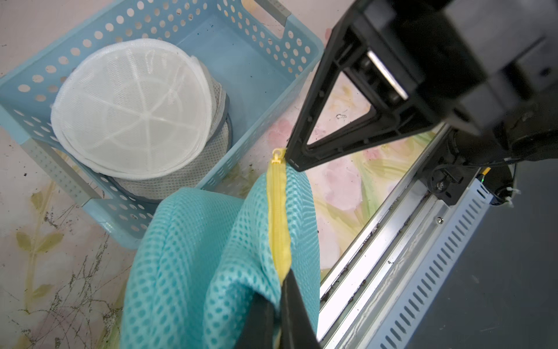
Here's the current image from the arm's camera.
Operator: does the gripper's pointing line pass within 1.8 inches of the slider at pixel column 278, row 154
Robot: Yes.
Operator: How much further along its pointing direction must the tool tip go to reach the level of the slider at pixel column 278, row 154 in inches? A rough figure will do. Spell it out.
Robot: Three inches.
